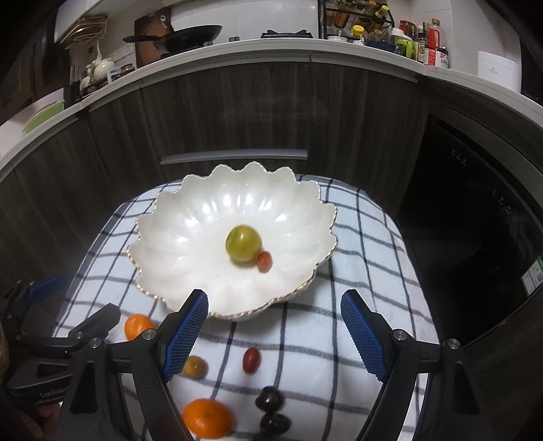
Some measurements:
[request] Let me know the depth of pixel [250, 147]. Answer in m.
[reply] It's roughly 0.675 metres from the lens.
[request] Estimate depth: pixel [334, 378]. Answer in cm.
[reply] About 17.3 centimetres from the camera.
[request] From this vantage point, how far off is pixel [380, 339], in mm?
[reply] Looks like 70 millimetres.
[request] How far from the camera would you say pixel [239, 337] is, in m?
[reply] Around 0.217 metres.
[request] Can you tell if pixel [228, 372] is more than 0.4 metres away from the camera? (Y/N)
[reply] N.
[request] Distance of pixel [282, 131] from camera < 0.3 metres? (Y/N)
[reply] N.
